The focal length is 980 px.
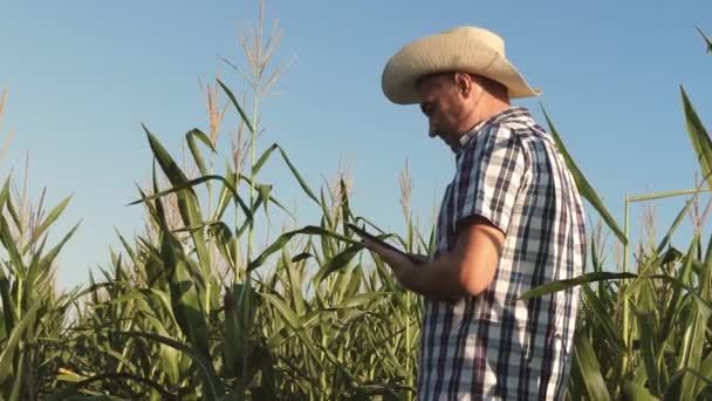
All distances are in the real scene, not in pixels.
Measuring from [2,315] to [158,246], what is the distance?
62 cm

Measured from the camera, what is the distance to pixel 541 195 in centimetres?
221

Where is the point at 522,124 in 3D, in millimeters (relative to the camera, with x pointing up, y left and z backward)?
(179, -396, -2318)

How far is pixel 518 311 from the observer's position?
7.15 ft

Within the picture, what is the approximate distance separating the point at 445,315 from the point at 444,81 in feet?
1.96

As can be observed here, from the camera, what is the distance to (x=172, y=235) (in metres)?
2.67

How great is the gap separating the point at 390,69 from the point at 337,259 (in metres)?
0.72

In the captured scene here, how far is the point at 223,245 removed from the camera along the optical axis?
106 inches

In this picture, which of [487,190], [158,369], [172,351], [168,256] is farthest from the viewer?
[158,369]

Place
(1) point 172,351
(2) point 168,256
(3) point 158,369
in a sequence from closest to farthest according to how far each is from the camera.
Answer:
(2) point 168,256 → (1) point 172,351 → (3) point 158,369

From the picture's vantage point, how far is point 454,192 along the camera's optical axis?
7.20ft

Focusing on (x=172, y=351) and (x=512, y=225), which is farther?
(x=172, y=351)

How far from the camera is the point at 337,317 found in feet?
12.7

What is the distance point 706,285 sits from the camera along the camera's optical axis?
234cm

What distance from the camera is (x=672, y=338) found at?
132 inches

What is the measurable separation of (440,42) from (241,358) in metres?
0.97

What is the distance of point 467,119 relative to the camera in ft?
7.79

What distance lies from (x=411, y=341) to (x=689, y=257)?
2006 millimetres

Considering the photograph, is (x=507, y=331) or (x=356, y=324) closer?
(x=507, y=331)

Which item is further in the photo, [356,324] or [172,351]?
[356,324]

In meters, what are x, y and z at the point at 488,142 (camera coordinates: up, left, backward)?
(0.13, -0.30, -2.18)

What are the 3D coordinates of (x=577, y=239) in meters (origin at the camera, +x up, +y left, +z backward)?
(-0.09, -0.53, -2.33)

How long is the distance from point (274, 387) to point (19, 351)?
1117mm
